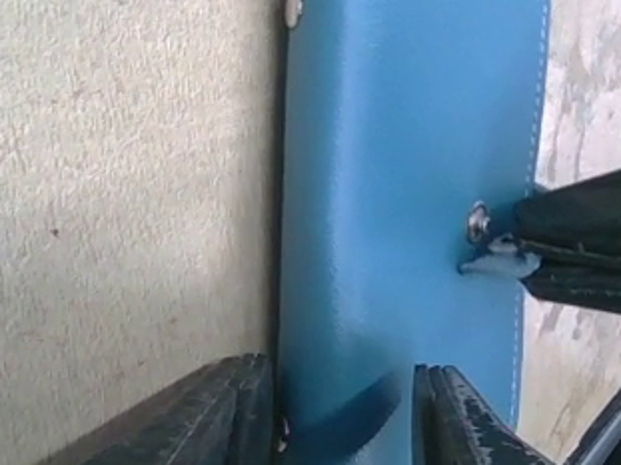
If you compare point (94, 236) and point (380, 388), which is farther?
point (380, 388)

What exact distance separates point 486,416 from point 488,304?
0.07 metres

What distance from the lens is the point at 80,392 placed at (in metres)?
0.13

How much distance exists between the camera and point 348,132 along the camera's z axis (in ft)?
0.48

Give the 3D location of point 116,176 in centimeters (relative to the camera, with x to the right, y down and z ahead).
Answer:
(-2.8, -0.8, 13.1)

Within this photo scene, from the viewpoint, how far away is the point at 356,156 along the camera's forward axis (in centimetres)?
14.8

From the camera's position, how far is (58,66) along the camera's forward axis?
121 mm

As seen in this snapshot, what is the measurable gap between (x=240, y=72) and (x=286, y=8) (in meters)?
0.02

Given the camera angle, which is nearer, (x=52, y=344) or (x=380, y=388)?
(x=52, y=344)

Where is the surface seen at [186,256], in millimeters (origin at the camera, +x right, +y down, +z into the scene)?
(-20, 4, 143)

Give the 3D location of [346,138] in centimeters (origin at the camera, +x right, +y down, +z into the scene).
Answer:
(0.6, -1.6, 14.7)

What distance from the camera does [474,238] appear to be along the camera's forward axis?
0.576 ft

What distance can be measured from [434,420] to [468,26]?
0.268 ft

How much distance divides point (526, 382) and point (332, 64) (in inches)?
5.71

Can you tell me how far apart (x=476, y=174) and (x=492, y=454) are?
3.44 inches

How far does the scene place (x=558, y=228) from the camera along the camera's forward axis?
6.18 inches

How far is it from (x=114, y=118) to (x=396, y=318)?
6.4 cm

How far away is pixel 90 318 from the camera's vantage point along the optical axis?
0.13 meters

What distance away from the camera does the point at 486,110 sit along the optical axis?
0.17m

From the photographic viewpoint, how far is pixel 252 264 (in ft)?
0.51
